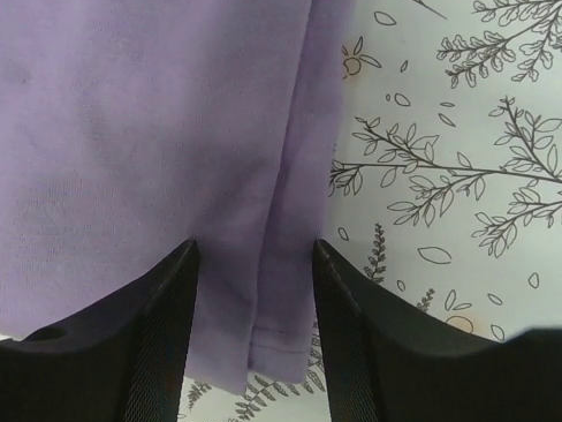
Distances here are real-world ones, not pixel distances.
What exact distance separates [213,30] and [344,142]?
0.170ft

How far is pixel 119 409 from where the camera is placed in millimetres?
67

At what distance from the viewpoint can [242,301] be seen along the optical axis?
0.153 metres

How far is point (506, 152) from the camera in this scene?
5.27 inches

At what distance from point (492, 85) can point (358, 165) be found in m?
0.044

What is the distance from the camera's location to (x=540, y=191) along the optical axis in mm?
135

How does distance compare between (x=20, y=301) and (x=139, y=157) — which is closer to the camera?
(x=139, y=157)

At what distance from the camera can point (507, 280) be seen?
0.479 ft

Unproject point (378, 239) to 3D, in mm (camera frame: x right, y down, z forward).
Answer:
(32, 9, 150)

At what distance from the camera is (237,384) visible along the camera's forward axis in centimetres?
16.8

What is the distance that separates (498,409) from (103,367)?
47 millimetres

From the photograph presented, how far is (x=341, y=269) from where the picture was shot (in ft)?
0.381

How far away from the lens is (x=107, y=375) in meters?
0.062

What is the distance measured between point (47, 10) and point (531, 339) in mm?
144

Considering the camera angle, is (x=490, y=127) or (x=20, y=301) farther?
(x=20, y=301)

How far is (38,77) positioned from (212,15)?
0.191ft

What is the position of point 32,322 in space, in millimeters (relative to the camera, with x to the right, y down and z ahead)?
(-90, 40, 160)

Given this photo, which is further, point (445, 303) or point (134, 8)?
point (445, 303)

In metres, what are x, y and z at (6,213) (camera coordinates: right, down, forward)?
(-0.092, 0.001, 0.147)

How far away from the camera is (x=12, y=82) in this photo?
13.5 cm

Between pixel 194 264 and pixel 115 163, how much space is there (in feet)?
0.132
